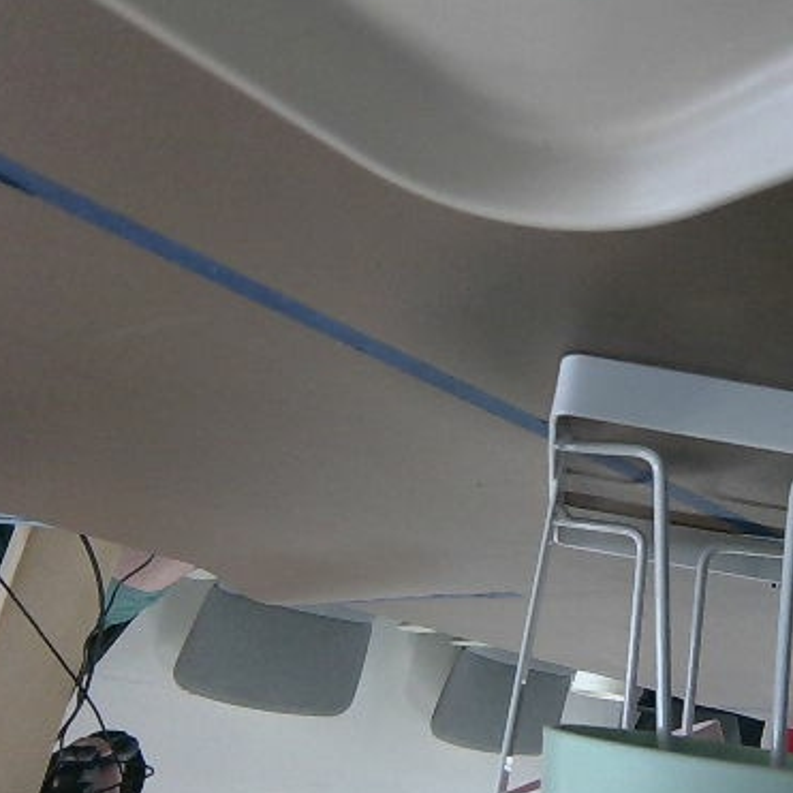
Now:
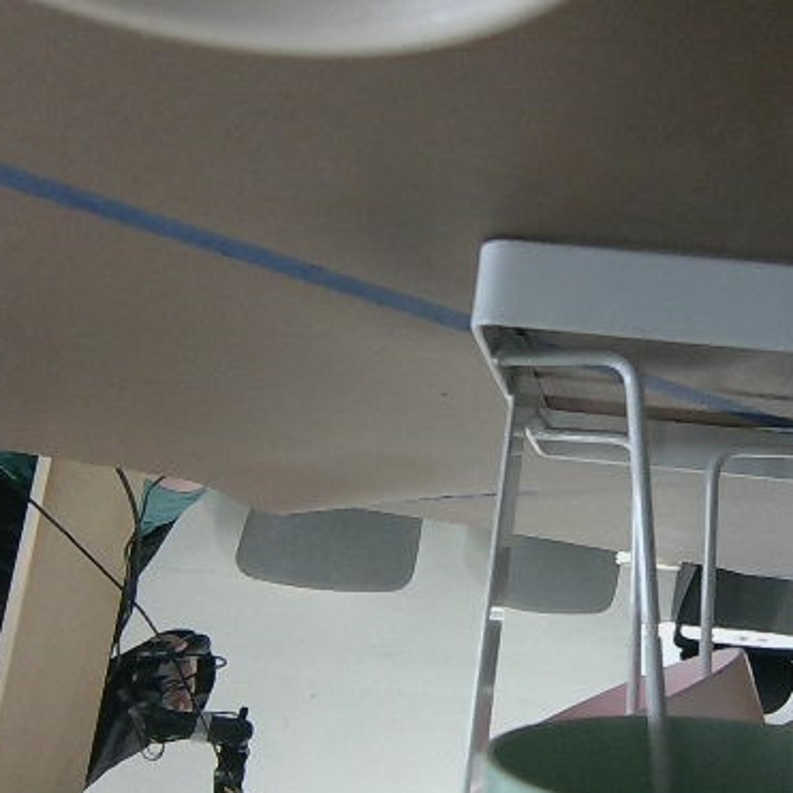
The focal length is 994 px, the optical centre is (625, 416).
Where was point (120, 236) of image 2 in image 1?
[279, 328]
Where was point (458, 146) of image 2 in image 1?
[572, 285]
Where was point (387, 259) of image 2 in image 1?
[483, 363]
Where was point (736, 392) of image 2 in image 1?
[729, 497]
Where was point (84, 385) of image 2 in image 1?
[157, 457]
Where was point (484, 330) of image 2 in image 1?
[558, 419]
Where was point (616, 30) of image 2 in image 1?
[702, 224]
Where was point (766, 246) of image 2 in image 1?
[774, 374]
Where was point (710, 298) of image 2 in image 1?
[730, 408]
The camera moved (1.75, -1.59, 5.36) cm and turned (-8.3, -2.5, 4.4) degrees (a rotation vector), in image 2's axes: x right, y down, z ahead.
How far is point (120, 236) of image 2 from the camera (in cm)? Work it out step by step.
Same point in image 1: (279, 328)
Lens distortion: small
Without the rotation = (279, 328) rotated by (8.3, 2.5, -4.4) degrees = (309, 208)
Shift in x = 309 - 120 = 189 px
Pixels from centre = 309 - 625 = -316 px
Depth = (focal length × move right - pixels from centre × move ahead) / shift = (994 × 1.75 - (-316) × 5.36) / 189 = (1739.5 - (-1693.76)) / 189 = 3433.26 / 189 = 18.2 cm
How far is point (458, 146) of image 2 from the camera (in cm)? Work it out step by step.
Same point in image 1: (572, 285)
Lens distortion: small
Without the rotation = (572, 285) rotated by (8.3, 2.5, -4.4) degrees = (599, 138)
Shift in x = 599 - 458 = 141 px
Pixels from centre = 599 - 625 = -26 px
Depth = (focal length × move right - pixels from centre × move ahead) / shift = (994 × 1.75 - (-26) × 5.36) / 141 = (1739.5 - (-139.36)) / 141 = 1878.86 / 141 = 13.3 cm
